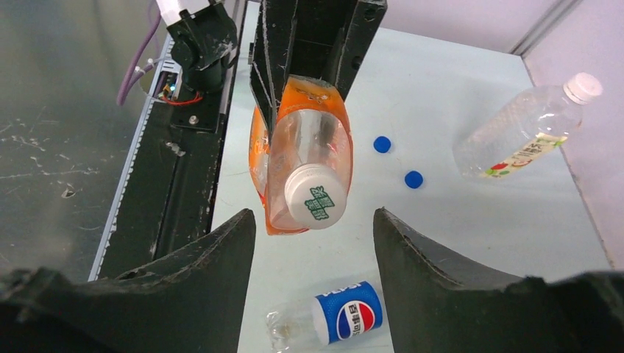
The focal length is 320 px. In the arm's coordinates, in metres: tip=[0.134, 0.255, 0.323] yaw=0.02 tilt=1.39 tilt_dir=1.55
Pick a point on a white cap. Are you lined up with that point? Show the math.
White cap: pixel (315, 200)
Spot straight below the gripper: (309, 221)
Gap right in the picture: about 0.002 m
Gap up in the picture: about 0.009 m
Picture right, in the arm's axes = (cos(yaw), sin(yaw)) = (cos(0.02), sin(0.02)) = (1.000, 0.020)
Picture up, in the arm's axes = (-sin(yaw), cos(yaw)) = (-0.020, 1.000)
Move = gap right * picture right + gap up * picture up = 0.002 * (1.000, 0.020) + 0.009 * (-0.020, 1.000) = (0.002, 0.009) m
Goal = tip + move = (0.134, 0.255) + (0.002, 0.009) = (0.136, 0.264) m
Length of the move = sqrt(0.002^2 + 0.009^2) = 0.009 m
Lined up (within 0.02 m)? 0.009 < 0.02, so yes
